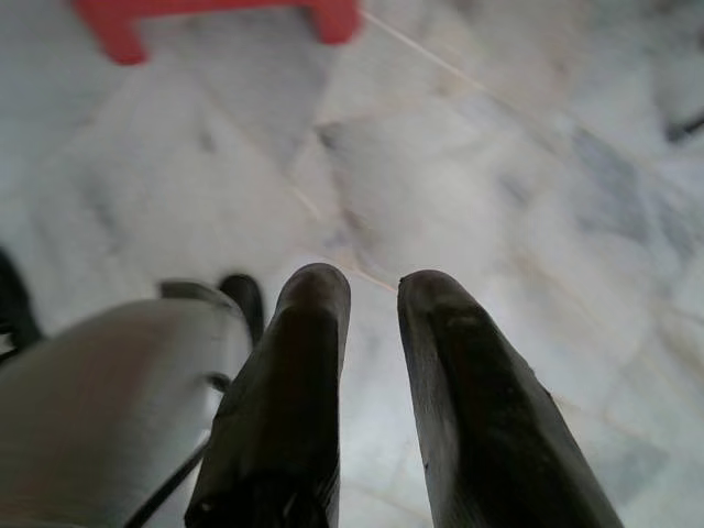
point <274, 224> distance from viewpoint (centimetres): 58.8
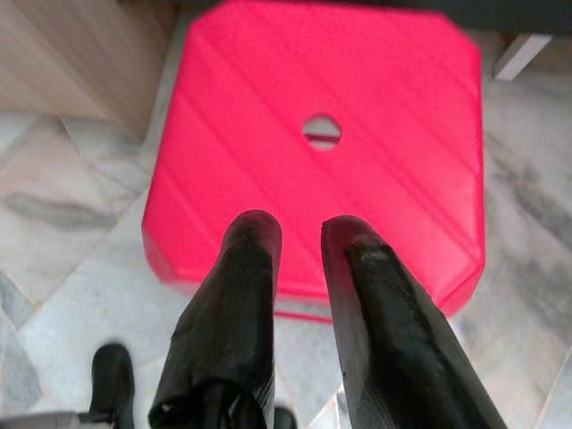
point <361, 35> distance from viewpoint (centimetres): 30.3
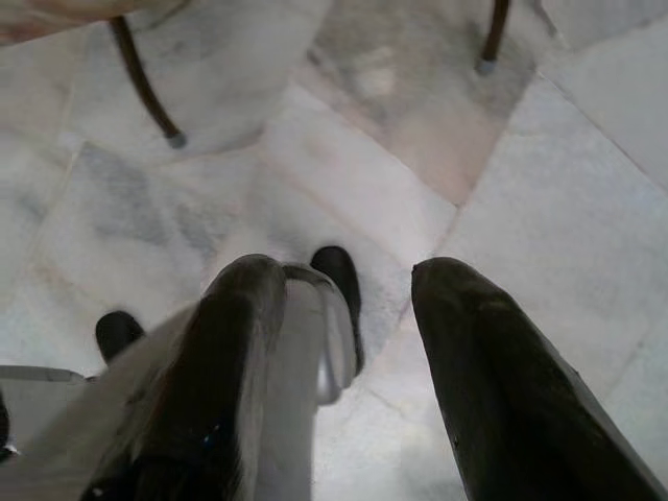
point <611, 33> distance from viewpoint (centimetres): 56.8
